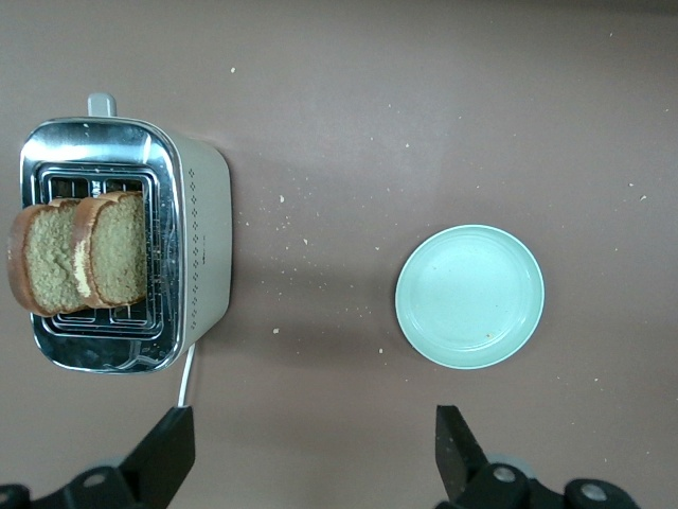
Looking at the blue plate seen at (469, 291), would the slice seen at (38, 249) have to come closer to the camera or go farther from it to end up there?
Answer:
farther
If the blue plate seen at (469, 291) stays put, does the toaster seen at (95, 154) need a nudge closer to the camera or farther from the camera to meet it?
Answer:
farther
For the blue plate seen at (469, 291) to end up at the slice seen at (38, 249), does it shift right or left?
Answer:
left
